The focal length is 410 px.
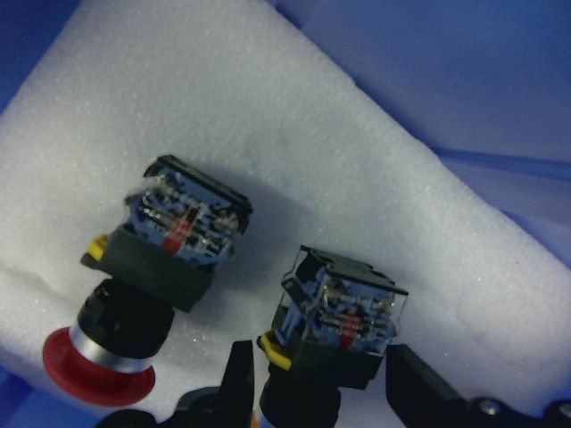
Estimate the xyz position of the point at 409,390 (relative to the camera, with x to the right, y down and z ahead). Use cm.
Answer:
(4.3, 6.2, 14.6)

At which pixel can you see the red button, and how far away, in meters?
(165, 268), 0.130 meters

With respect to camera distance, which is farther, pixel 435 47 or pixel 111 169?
pixel 111 169

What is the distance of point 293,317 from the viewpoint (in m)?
0.15

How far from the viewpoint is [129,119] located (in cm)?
14.9

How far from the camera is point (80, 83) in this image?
0.14m

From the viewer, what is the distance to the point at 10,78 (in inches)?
5.45

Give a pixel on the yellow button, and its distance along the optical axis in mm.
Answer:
(276,351), 145 mm

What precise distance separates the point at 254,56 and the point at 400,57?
0.188ft

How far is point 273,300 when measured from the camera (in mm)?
167

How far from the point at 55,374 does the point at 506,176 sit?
15.5 cm

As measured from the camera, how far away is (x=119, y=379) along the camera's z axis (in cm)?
13.6

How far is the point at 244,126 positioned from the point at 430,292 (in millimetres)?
103

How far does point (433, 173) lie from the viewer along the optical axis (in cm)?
16.4

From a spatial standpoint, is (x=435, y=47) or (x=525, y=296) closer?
(x=435, y=47)

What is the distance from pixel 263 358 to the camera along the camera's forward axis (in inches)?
6.71

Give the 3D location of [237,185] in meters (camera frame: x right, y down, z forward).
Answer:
(-0.019, -0.011, 0.157)

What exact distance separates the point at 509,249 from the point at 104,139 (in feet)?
0.55

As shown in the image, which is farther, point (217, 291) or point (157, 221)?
point (217, 291)
